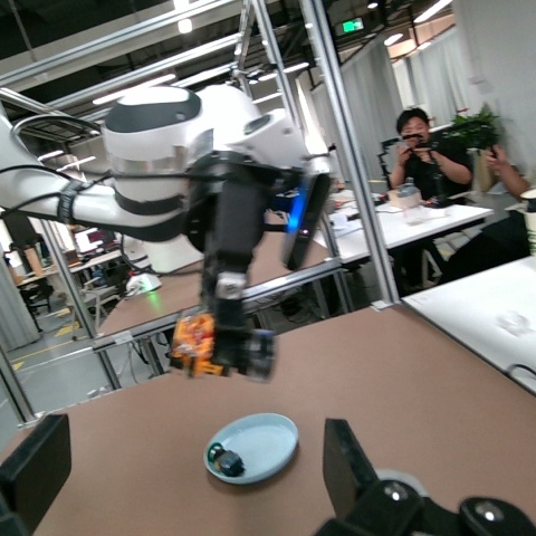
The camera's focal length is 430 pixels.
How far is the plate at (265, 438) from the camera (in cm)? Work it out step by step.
Real span ≈ 18.1 cm
Edges: (209, 470), (295, 427)
Span in the image = √((295 - 209)² + (470 - 427)²) = 96 px
Depth = focal length · real span / span in the image = 430 · 18.1 / 96 = 81.1 cm
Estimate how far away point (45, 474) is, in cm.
12.9
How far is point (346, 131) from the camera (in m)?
1.198
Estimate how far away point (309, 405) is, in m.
0.919
